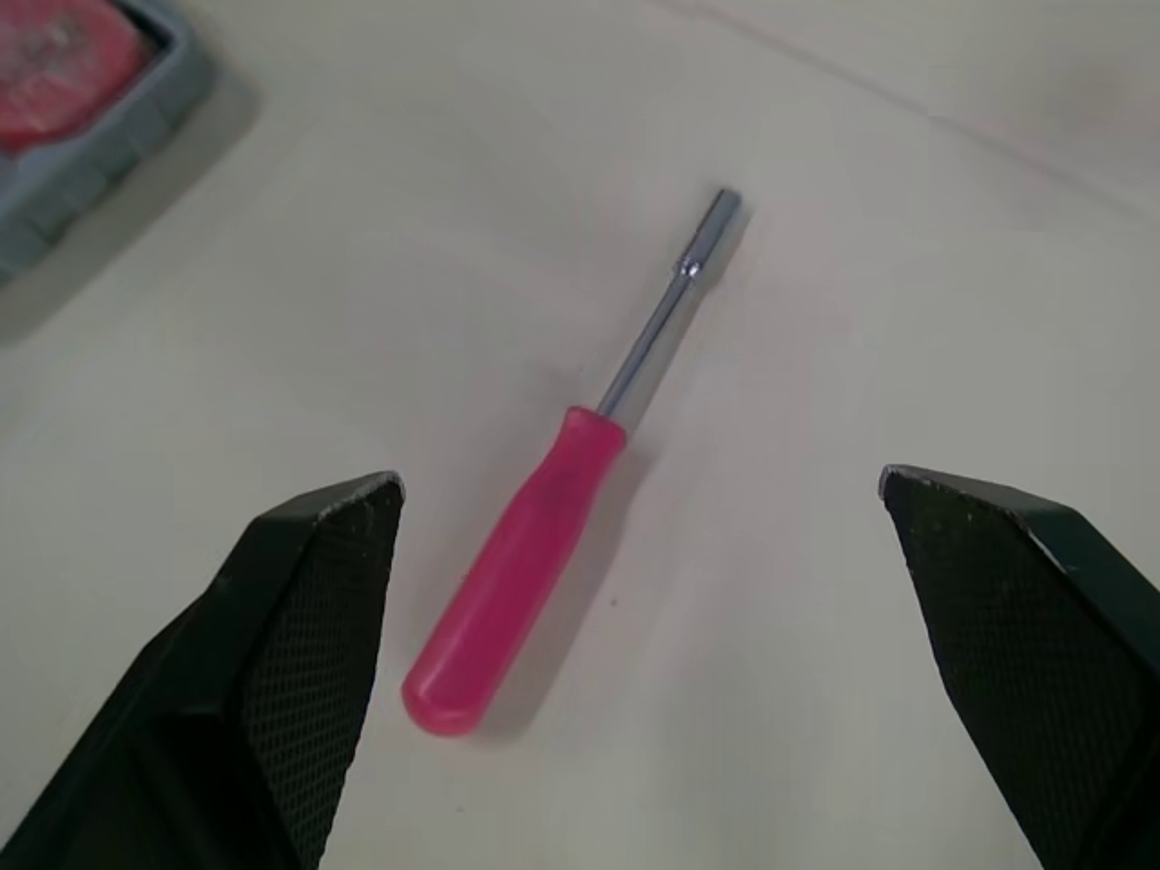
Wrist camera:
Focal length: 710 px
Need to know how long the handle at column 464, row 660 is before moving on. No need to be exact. 9 centimeters
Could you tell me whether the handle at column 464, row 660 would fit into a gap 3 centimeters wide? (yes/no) yes
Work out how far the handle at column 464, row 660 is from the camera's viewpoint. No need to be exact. 16 centimeters
